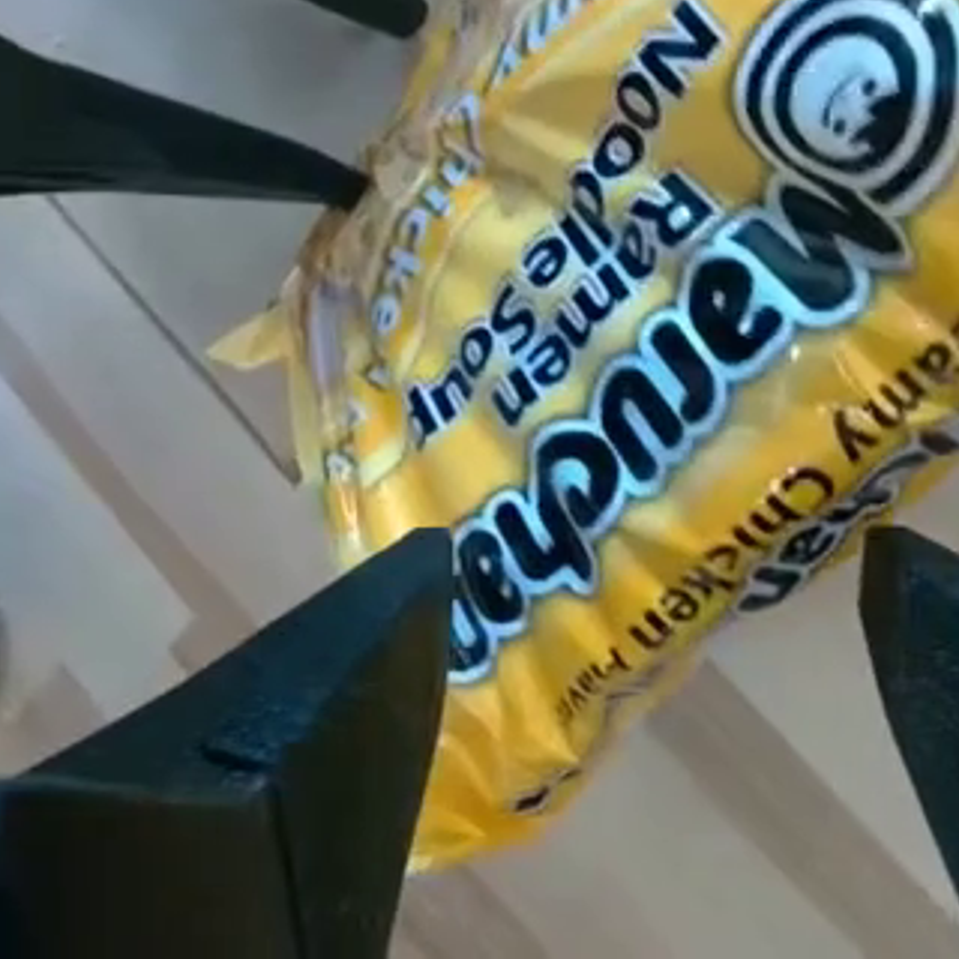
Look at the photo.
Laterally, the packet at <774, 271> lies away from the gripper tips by 0.8 centimetres to the right.
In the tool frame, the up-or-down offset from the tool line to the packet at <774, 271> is 3.6 centimetres up.
